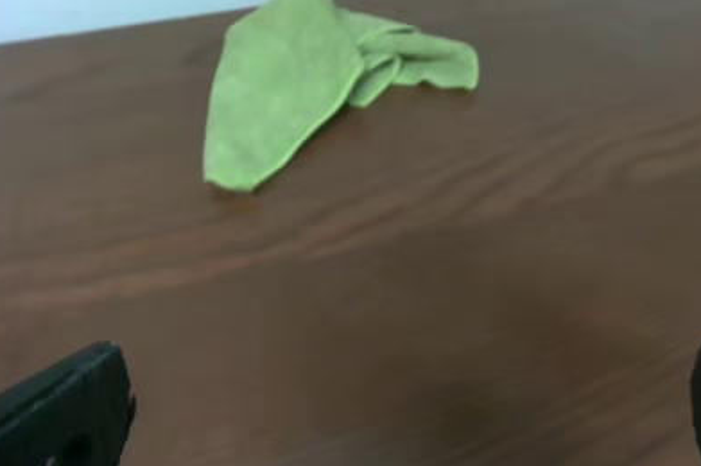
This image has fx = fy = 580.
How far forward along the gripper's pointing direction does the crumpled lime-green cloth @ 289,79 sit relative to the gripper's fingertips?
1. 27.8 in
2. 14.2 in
2
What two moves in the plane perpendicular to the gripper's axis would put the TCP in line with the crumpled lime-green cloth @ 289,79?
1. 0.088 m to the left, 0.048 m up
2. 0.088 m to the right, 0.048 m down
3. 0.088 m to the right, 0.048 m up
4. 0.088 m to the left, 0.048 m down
4
